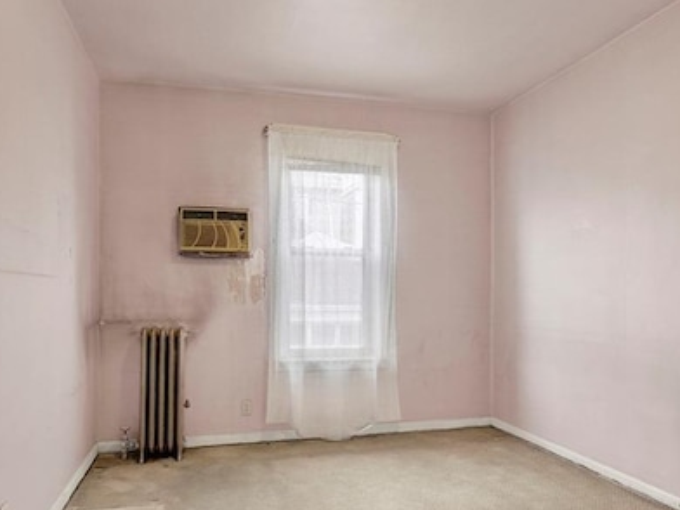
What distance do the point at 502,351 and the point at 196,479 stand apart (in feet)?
8.12

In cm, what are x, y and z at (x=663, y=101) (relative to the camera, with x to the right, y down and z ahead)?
(168, -79, 274)

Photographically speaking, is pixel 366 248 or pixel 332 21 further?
pixel 366 248

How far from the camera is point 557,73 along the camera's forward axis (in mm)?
3565

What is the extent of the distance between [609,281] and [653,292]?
0.33 metres

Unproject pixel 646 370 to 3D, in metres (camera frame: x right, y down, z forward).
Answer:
(1.66, 0.63, 2.79)

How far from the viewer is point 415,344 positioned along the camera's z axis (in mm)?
4133

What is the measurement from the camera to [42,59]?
2.42 metres

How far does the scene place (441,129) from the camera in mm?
4297

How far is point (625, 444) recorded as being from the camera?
2912 millimetres

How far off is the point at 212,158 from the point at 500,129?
2273mm

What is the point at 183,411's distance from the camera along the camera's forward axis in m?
3.54

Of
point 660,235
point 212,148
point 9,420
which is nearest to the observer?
point 9,420

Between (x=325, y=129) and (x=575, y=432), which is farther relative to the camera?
(x=325, y=129)

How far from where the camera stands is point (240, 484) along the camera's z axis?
2.94m

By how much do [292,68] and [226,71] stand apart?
44 cm

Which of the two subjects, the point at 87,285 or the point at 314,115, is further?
the point at 314,115

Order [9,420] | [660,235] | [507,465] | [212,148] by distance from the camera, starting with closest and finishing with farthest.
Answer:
[9,420] → [660,235] → [507,465] → [212,148]

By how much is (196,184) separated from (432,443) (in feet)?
8.30

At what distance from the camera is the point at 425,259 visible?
4.19m

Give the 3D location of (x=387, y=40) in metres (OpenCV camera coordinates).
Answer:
(0.28, -1.24, 3.12)

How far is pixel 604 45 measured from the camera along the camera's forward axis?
124 inches

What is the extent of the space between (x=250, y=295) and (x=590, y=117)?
2.54 metres
